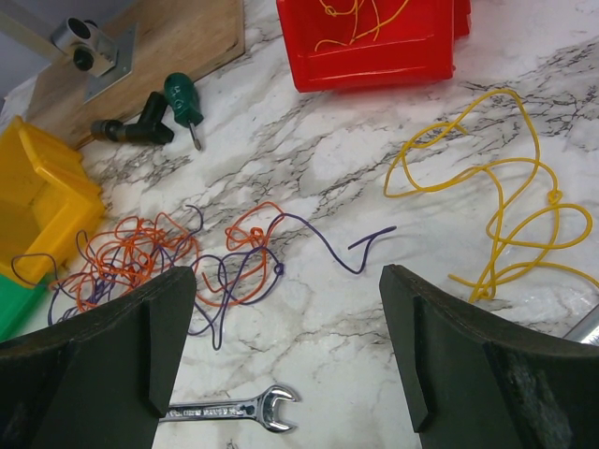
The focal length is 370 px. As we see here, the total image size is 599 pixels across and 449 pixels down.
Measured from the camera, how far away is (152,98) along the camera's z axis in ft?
1.37

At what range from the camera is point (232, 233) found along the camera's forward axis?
316 mm

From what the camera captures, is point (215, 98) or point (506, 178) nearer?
point (506, 178)

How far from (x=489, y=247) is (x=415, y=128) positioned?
0.10 meters

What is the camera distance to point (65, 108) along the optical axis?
542mm

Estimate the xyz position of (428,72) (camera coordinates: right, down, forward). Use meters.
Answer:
(0.082, -0.100, 0.237)

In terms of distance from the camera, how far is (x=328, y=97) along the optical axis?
1.028ft

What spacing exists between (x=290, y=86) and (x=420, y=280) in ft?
0.88

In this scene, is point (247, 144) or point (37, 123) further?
point (37, 123)

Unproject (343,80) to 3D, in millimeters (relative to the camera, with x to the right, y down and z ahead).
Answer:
(30, -108, 271)

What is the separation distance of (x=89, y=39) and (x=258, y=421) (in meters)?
0.50

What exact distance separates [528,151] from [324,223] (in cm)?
14.0

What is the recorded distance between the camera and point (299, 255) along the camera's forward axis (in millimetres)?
276

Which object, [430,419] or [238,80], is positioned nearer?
[430,419]

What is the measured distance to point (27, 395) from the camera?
5.9cm

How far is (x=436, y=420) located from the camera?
0.09 metres

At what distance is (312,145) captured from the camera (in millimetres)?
305

